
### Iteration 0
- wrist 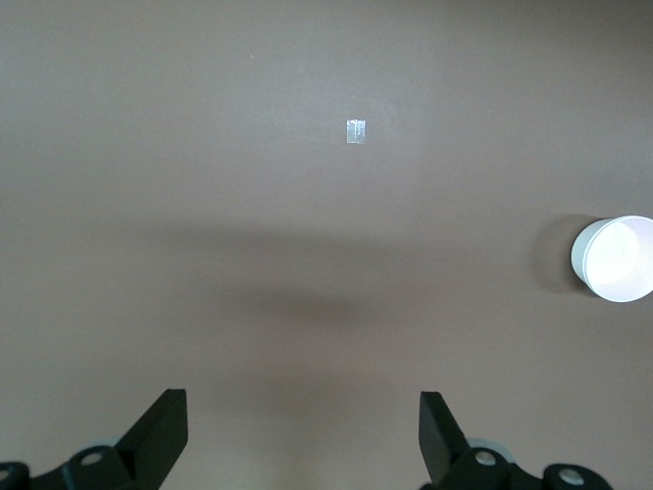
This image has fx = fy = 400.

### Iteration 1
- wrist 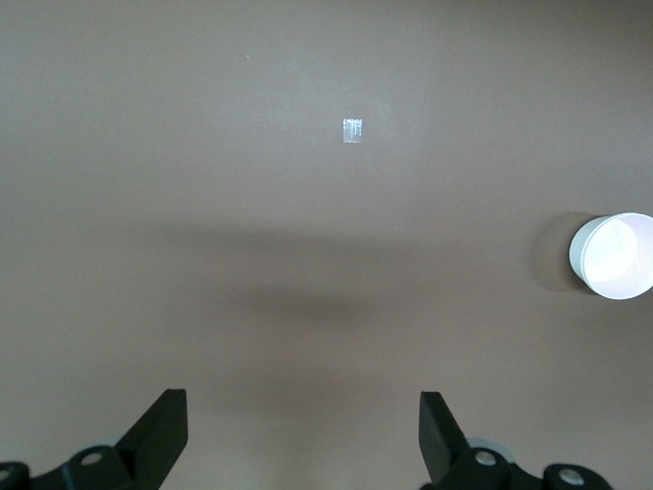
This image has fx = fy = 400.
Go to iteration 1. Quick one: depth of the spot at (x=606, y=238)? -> I'd estimate 56.0 cm.
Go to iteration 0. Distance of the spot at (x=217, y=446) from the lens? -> I'd say 62.6 cm.
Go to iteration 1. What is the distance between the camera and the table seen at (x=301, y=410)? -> 61.6 cm or so.
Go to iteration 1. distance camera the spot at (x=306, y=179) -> Looks like 53.8 cm.
